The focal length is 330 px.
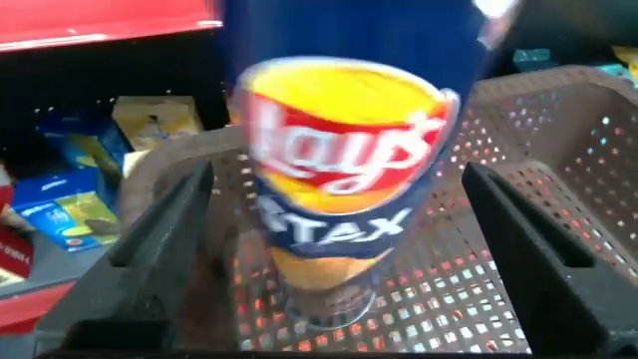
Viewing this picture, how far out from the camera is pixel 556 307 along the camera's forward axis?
7.3 centimetres

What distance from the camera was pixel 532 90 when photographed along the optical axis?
0.244m

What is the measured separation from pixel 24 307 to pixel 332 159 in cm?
63.5

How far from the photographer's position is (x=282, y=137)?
0.244 ft

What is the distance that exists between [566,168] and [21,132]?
2.432ft

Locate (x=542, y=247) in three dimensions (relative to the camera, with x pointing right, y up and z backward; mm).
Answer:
(56, -17, -79)

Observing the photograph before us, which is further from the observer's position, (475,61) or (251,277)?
(251,277)

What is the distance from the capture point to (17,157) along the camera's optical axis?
1.799 feet

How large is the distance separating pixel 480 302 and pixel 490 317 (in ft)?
0.035

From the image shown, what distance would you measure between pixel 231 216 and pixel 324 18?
0.203 m

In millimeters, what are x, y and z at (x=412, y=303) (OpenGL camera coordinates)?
(66, -86, -222)

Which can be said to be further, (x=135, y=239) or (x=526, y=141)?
(x=526, y=141)

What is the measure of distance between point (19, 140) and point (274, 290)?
0.570 metres

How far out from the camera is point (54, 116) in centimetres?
49.2

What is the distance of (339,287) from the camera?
145mm

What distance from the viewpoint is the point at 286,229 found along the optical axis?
0.359 feet

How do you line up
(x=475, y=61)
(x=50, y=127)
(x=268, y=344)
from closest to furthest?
(x=475, y=61)
(x=268, y=344)
(x=50, y=127)

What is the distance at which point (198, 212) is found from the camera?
10.2 cm

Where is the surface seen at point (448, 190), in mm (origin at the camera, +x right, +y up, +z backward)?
(112, -10, -275)

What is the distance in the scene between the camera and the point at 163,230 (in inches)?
3.22

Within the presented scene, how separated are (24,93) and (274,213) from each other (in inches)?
22.92

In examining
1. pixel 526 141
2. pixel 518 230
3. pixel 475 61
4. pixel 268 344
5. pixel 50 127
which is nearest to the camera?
pixel 475 61

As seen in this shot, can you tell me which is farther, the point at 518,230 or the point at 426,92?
the point at 518,230
